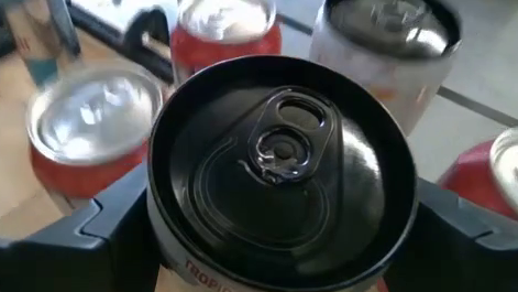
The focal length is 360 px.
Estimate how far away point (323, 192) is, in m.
0.079
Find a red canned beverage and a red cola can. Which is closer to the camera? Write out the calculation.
Red canned beverage: pixel (226, 29), depth ~ 18.7 cm
Red cola can: pixel (91, 115), depth ~ 14.6 cm
Depths: 14.6 < 18.7
Answer: red cola can
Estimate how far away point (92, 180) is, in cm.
13.5
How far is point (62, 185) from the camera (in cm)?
13.7
